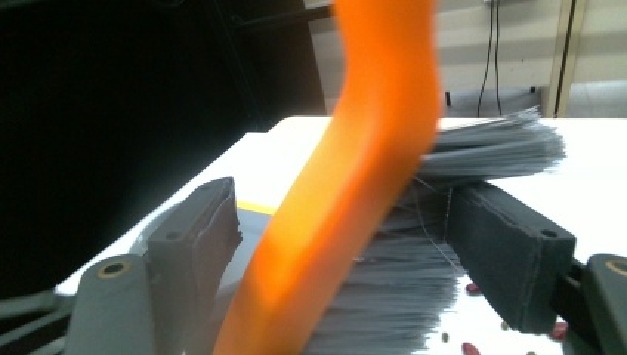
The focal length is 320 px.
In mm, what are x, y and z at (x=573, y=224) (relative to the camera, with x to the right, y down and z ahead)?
(198, 36, 243)

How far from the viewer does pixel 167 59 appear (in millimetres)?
1198

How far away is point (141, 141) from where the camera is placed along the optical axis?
1.136 meters

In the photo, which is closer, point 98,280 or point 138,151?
point 98,280

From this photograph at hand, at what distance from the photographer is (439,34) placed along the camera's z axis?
4.142 ft

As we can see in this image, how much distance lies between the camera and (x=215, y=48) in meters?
1.333

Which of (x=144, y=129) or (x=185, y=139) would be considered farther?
(x=185, y=139)

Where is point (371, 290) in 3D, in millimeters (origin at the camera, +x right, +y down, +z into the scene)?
(17, 32, 91)

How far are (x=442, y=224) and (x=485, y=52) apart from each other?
1.367m

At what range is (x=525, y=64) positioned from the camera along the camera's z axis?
1199mm

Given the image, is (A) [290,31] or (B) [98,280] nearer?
(B) [98,280]

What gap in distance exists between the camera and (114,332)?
0.050m

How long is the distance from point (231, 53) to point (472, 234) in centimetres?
137.9

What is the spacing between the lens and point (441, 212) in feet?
0.301

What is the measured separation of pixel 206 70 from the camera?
4.369 feet

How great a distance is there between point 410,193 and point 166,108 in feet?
4.219

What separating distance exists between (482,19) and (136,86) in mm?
1258
